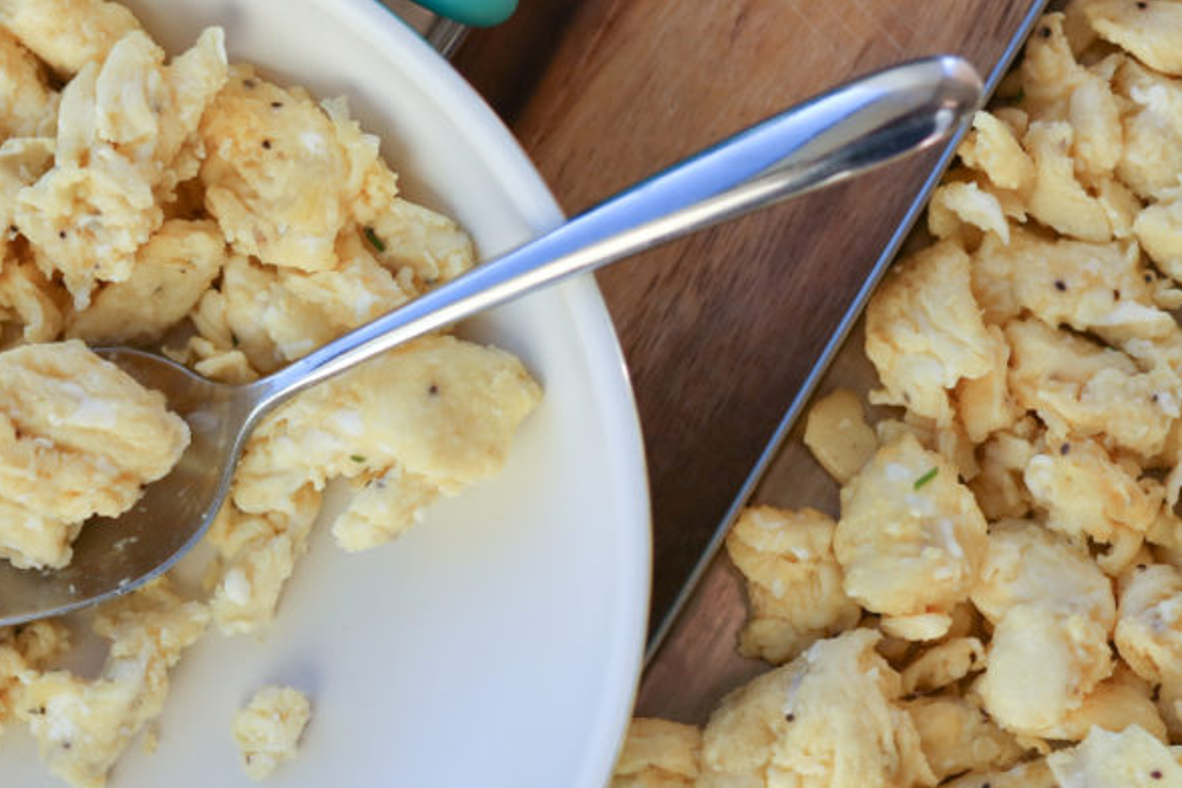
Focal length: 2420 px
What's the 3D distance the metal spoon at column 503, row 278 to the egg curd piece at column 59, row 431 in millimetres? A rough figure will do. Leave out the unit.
72
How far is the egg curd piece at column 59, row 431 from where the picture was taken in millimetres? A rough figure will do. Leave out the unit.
365
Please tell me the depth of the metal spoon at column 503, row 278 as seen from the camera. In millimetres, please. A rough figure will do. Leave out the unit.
347
